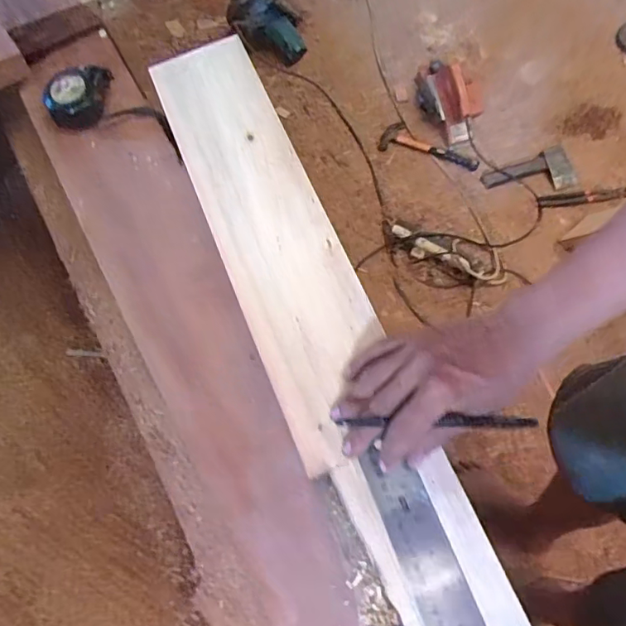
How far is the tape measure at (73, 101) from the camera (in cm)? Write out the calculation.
Opposite edges: (42, 97), (106, 97)
Real size parallel to the image plane ≈ 7.1 cm
Apparent size = 106 - 42 = 64 px
Focal length ≈ 530 px
Distance from the camera = focal length · real size / apparent size = 530 · 7.1 / 64 = 58.8 cm
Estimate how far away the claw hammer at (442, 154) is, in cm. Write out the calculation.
Opposite edges: (378, 140), (479, 163)
Real size parallel to the image plane ≈ 28.4 cm
Apparent size = √((479 - 378)² + (163 - 140)²) = 104 px
Distance from the camera = focal length · real size / apparent size = 530 · 28.4 / 104 = 144.7 cm
